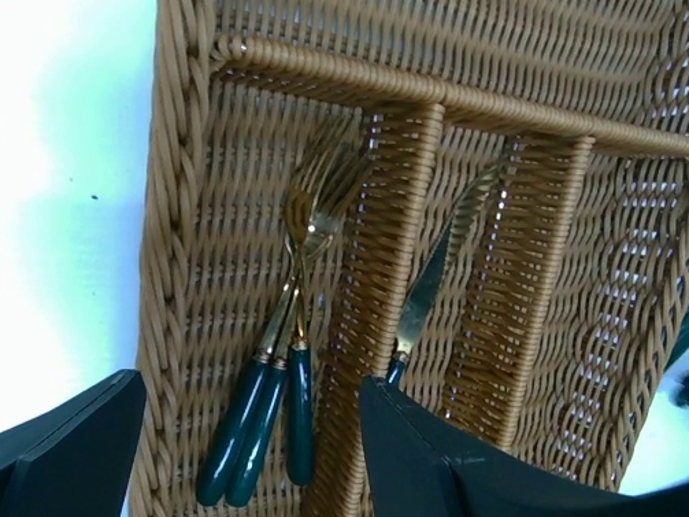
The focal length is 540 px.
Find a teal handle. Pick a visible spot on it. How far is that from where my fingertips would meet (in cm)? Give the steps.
Where the fingertips would meet: at (246, 384), depth ≈ 14.9 cm
Teal handle: at (211, 483), depth ≈ 26.9 cm
Ahead = object depth − fingertip depth = 26.9 − 14.9 = 12.0 cm
Right of the fingertips ≈ -2.2 cm
Down from the fingertips ≈ 6.3 cm
Total distance = √(ahead² + right² + down²) = √(12.0² + (-2.2)² + 6.3²) = 13.7 cm
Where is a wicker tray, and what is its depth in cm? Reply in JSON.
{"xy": [565, 339], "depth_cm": 34.3}
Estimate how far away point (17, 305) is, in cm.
22.8
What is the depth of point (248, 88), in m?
0.23
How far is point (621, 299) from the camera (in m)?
0.31
